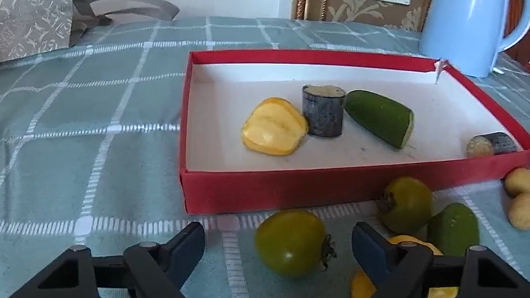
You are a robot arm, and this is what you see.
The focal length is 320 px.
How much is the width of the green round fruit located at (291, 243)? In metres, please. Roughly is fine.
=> Approximately 0.04m.
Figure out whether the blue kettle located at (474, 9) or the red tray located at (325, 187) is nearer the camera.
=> The red tray.
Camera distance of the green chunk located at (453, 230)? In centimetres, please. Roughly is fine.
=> Approximately 15cm.
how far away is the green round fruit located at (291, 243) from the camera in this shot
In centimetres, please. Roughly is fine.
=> Approximately 14cm.
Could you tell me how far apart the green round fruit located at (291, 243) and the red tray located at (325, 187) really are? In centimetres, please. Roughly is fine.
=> Approximately 5cm.
